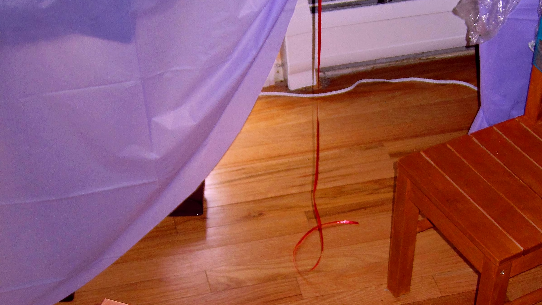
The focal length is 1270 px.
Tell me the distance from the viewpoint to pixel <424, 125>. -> 2.73 meters.
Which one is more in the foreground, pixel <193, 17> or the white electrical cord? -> Pixel <193, 17>.
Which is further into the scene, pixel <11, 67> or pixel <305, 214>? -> Pixel <305, 214>.
